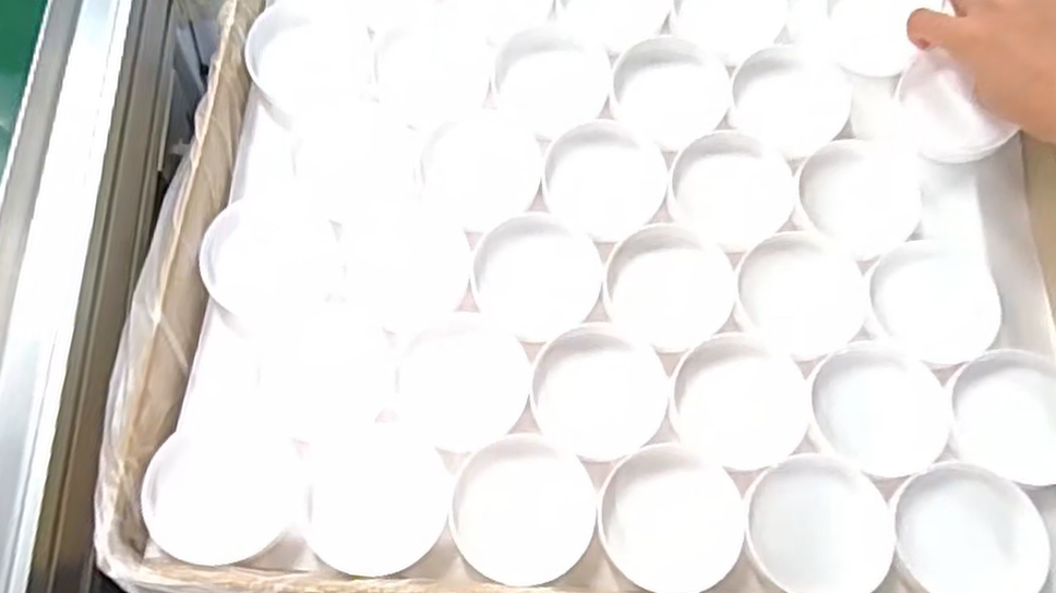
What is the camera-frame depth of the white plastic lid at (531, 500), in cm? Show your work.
Opposite edges: (524, 433), (524, 587)
Actual span across the line of sight ≈ 8.3 cm
Apparent span = 587 - 433 = 154 px
Focal length ≈ 770 px
Distance = focal length * actual span / apparent span = 770 * 8.3 / 154 = 41.5 cm
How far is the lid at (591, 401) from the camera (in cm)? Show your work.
Opposite edges: (599, 323), (599, 462)
Actual span across the line of sight ≈ 8.0 cm
Apparent span = 462 - 323 = 139 px
Distance = focal length * actual span / apparent span = 770 * 8.0 / 139 = 44.3 cm
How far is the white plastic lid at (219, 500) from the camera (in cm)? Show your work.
Opposite edges: (140, 490), (298, 490)
Actual span across the line of sight ≈ 8.4 cm
Apparent span = 298 - 140 = 158 px
Distance = focal length * actual span / apparent span = 770 * 8.4 / 158 = 40.9 cm
